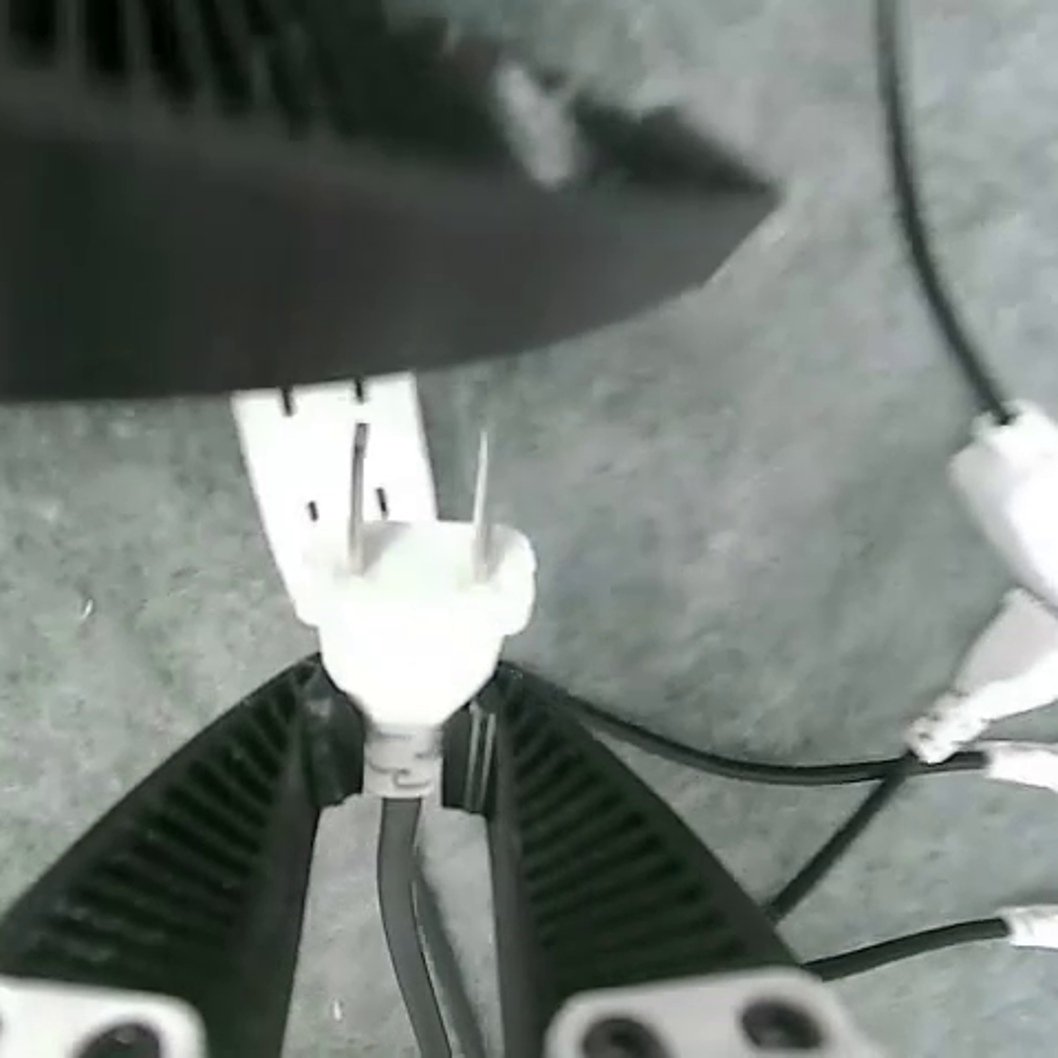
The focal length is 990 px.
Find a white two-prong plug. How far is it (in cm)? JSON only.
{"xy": [415, 605], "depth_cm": 11.1}
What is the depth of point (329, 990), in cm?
23.3
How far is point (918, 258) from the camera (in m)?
0.18
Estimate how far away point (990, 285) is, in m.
0.19
